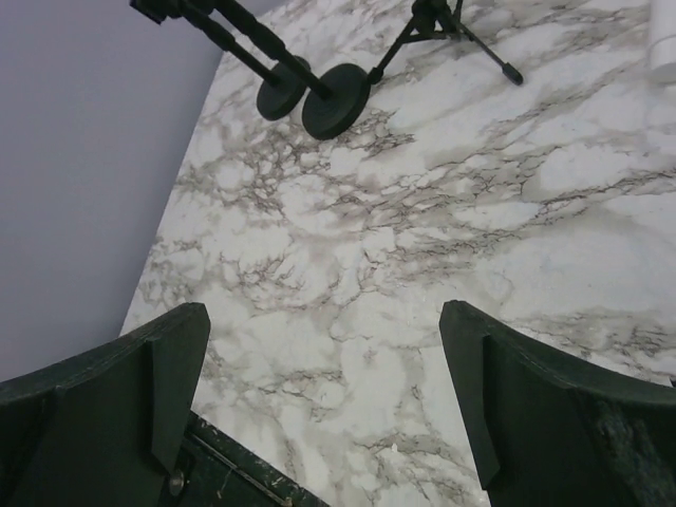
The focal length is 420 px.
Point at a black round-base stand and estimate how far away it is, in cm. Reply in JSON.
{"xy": [330, 116], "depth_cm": 53.7}
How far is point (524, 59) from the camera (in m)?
0.397
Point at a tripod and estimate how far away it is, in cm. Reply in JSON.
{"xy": [424, 25], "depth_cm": 42.3}
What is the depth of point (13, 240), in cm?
67.5
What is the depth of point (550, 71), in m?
0.375
